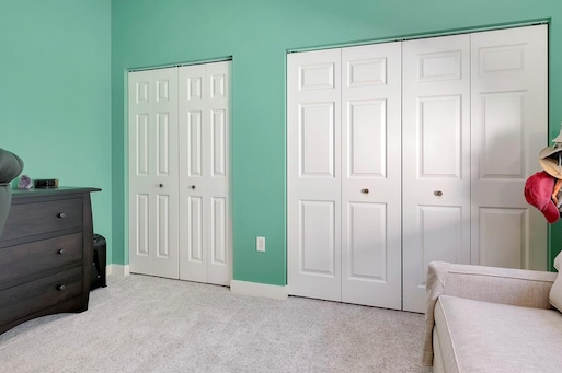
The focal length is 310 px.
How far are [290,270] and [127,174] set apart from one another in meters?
1.84

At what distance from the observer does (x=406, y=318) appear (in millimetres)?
2098

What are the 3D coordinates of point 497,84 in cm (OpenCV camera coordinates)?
(141, -66, 191)

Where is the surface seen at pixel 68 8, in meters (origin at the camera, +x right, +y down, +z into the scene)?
(-1.78, -1.52, 2.76)

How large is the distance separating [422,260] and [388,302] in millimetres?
394

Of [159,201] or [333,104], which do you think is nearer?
[333,104]

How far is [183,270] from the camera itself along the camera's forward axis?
2.96 metres

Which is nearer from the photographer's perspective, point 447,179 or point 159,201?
point 447,179

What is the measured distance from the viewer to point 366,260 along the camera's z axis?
230 centimetres

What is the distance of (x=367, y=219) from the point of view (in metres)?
2.28

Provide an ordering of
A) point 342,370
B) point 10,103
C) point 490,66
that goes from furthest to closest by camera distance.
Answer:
point 10,103 → point 490,66 → point 342,370

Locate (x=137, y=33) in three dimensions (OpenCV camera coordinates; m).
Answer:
(-1.32, -1.43, 2.98)

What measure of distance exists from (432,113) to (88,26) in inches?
120

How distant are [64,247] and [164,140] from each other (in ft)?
3.82

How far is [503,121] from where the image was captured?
1911mm

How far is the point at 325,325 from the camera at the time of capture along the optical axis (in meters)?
2.05

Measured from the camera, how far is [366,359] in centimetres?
165

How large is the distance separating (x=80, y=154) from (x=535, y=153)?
3.53 metres

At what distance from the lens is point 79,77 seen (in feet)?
9.43

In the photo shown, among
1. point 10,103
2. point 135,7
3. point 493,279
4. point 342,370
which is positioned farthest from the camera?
point 135,7

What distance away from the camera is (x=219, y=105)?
272 centimetres

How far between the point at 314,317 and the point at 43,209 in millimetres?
1878

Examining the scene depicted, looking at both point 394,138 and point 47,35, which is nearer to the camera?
point 394,138
